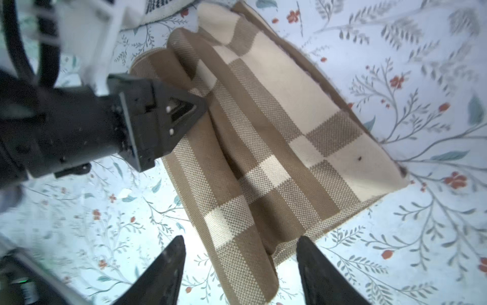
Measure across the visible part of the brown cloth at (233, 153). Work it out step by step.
Actual span ≈ 20.3 cm
Endpoints: (180, 198), (316, 83)
Span in the image = sqrt((316 - 180)^2 + (198 - 83)^2) = 178 px
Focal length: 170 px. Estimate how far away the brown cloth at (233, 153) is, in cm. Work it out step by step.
Depth = focal length * actual span / span in the image = 170 * 20.3 / 178 = 19.4 cm
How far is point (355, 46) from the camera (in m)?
0.200
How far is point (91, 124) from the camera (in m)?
0.119
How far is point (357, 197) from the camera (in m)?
0.178
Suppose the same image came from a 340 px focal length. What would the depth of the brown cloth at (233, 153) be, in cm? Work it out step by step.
Depth = focal length * actual span / span in the image = 340 * 20.3 / 178 = 38.8 cm
